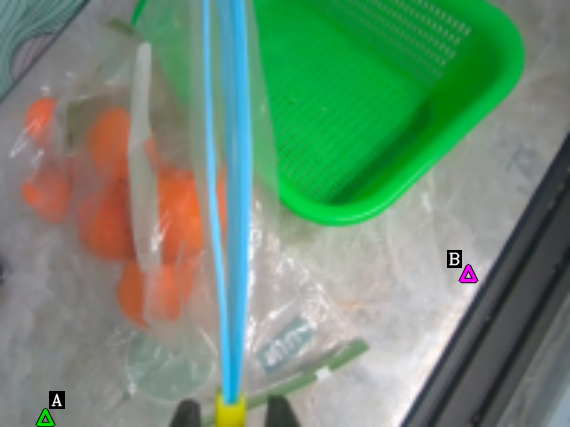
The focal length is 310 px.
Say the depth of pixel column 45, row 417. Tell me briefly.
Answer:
314 millimetres from the camera.
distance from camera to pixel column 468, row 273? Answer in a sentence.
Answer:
The camera is 363 millimetres from pixel column 468, row 273.
